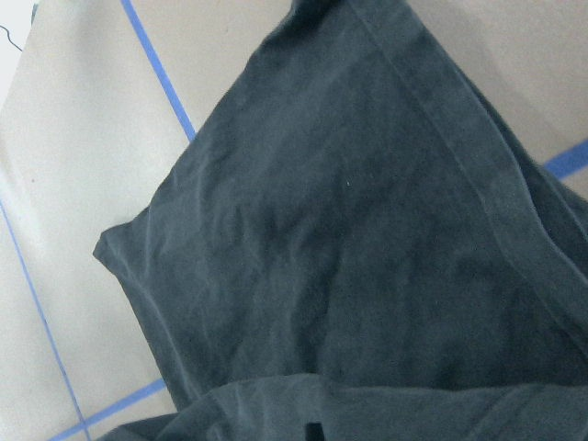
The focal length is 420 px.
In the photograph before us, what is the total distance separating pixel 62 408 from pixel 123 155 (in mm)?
379

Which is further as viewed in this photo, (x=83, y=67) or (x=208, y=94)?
(x=83, y=67)

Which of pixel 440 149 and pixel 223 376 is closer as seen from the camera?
pixel 440 149

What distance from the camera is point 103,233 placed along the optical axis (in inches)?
15.83

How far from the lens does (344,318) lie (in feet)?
0.826

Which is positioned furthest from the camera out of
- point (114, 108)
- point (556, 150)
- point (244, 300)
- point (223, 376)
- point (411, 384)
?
point (114, 108)

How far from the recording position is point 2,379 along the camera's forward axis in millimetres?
683

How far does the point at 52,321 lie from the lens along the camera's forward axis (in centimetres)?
53.0

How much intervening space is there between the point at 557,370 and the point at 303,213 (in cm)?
14.9

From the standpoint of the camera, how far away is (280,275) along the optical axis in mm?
274

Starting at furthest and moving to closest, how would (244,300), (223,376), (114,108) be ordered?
(114,108) → (223,376) → (244,300)

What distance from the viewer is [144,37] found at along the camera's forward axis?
1.117 feet

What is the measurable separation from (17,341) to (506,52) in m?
0.705

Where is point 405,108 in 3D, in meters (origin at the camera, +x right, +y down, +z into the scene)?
(0.053, -0.053, 0.204)

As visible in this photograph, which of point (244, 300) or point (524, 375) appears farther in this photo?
point (244, 300)

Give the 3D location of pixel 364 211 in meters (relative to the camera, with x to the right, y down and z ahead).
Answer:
(0.038, -0.004, 0.233)

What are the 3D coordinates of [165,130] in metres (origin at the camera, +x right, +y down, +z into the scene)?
(-0.103, -0.071, 0.340)

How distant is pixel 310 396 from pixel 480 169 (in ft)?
0.425

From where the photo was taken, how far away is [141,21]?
1.116 feet

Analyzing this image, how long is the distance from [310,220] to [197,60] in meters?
0.149

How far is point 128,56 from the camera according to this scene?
1.175ft

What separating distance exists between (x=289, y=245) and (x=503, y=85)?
0.145 metres

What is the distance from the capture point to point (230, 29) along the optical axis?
0.928 feet
